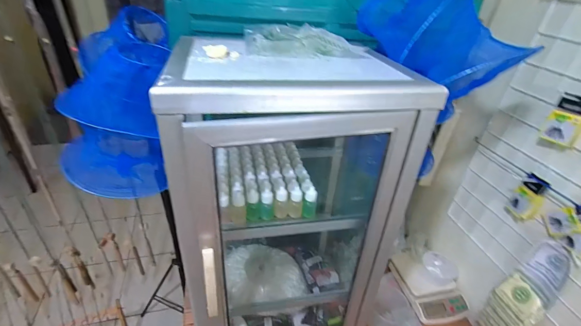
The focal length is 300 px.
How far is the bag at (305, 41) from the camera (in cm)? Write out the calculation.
Edge pixels: (246, 47), (367, 49)
Physical size ≈ 21.3 cm
Apparent size = sqrt((367 - 246)^2 + (49 - 47)^2) = 121 px
Distance from the camera = focal length * physical size / apparent size = 300 * 21.3 / 121 = 52.8 cm
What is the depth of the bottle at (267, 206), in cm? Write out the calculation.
Edge pixels: (266, 189), (266, 220)
Physical size ≈ 5.1 cm
Apparent size = 220 - 189 = 31 px
Distance from the camera = focal length * physical size / apparent size = 300 * 5.1 / 31 = 49.4 cm
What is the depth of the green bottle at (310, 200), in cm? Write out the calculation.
Edge pixels: (311, 185), (308, 218)
Physical size ≈ 5.4 cm
Apparent size = sqrt((311 - 308)^2 + (218 - 185)^2) = 33 px
Distance from the camera = focal length * physical size / apparent size = 300 * 5.4 / 33 = 49.1 cm
